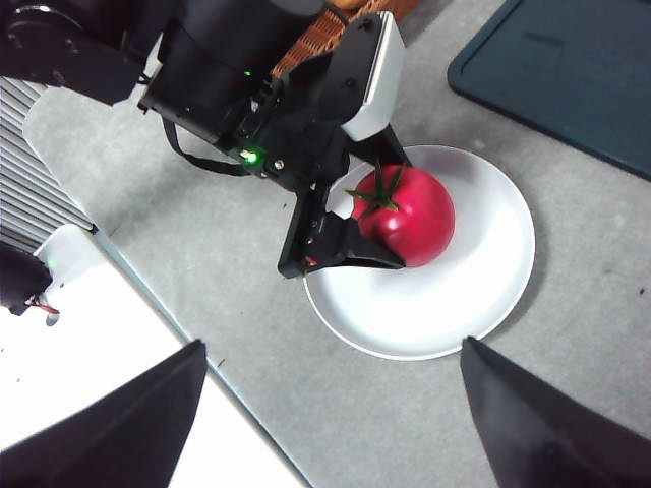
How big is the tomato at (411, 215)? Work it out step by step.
Physical span ≈ 7.7 cm
Edges: (362, 180), (449, 242)
Apparent span = √((449 − 362)² + (242 − 180)²) = 107 px
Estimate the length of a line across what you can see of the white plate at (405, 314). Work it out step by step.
Physical span ≈ 17.7 cm
Edges: (363, 351), (503, 173)
Apparent span = √((503 − 363)² + (351 − 173)²) = 226 px
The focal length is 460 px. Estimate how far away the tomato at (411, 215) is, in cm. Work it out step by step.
Distance from the camera = focal length × physical span ÷ apparent span = 460 × 7.7 ÷ 107 = 33.1 cm
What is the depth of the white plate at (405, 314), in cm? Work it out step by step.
Distance from the camera = focal length × physical span ÷ apparent span = 460 × 17.7 ÷ 226 = 36.0 cm
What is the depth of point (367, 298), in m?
0.376
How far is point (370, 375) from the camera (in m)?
0.354
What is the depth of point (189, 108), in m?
0.239
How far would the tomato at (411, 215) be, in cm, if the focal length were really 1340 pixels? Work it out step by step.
Distance from the camera = focal length × physical span ÷ apparent span = 1340 × 7.7 ÷ 107 = 96.4 cm
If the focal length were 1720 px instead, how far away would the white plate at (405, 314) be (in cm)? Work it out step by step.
Distance from the camera = focal length × physical span ÷ apparent span = 1720 × 17.7 ÷ 226 = 134.7 cm
